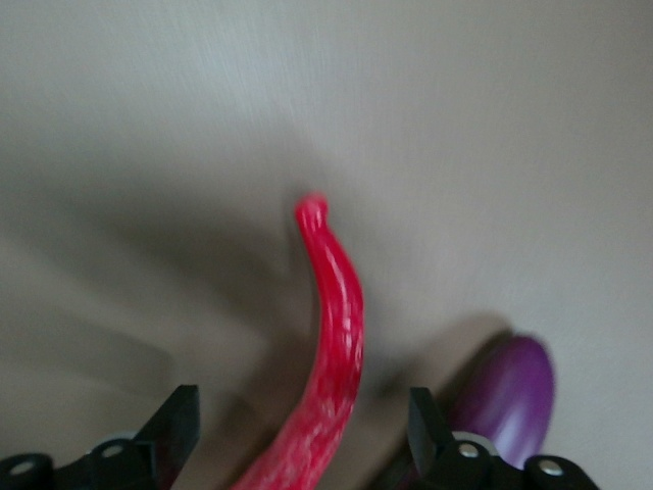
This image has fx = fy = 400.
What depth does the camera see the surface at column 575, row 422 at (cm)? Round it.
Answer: approximately 21 centimeters
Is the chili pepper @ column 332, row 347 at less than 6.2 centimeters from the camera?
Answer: no
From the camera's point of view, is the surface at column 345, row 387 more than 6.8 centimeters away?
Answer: yes
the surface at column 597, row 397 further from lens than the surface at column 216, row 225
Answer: yes
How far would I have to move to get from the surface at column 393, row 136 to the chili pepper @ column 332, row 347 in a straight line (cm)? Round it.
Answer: approximately 8 centimeters
